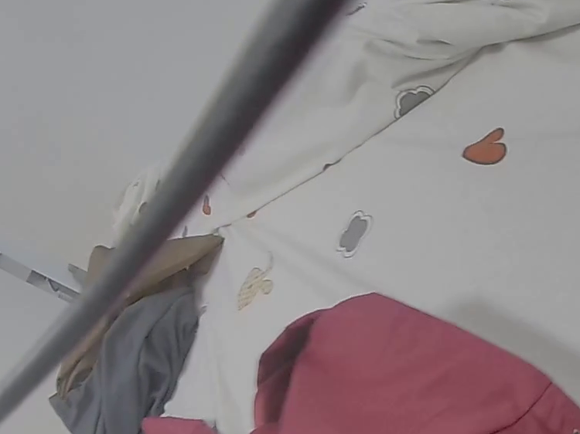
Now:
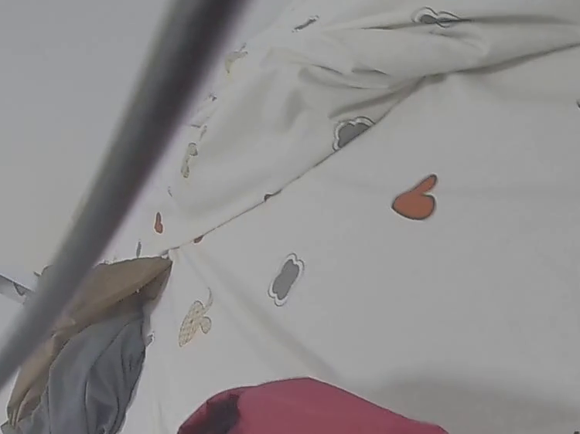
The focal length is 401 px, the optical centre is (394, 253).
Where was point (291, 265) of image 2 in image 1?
[359, 220]
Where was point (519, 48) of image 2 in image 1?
[574, 16]
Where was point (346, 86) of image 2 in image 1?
[410, 57]
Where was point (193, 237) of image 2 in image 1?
[247, 213]
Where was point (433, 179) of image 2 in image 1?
[500, 131]
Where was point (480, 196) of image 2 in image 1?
[548, 139]
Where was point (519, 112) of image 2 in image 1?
[578, 70]
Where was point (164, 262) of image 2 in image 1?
[215, 239]
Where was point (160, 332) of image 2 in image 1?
[214, 302]
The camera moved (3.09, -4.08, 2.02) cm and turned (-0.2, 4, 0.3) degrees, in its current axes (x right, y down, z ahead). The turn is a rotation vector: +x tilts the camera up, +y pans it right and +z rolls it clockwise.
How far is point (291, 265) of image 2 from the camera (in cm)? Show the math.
In image 1: (359, 220)
Lens distortion: small
With the camera's turn undone = (359, 220) rotated by (0.2, -4, -0.3) degrees = (330, 219)
Parallax in y = 219 - 265 = -46 px
Pixels from centre = 219 - 253 = -34 px
Depth = (focal length · move down - pixels from centre · move ahead) / parallax = (401 · (-4.08) - (-34) · 2.02) / (-46) = (-1636.08 - (-68.68)) / (-46) = -1567.4 / (-46) = 34.1 cm
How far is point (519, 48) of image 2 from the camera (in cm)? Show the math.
In image 1: (574, 16)
Lens distortion: too large to triangulate
Estimated depth ≈ 24.4 cm
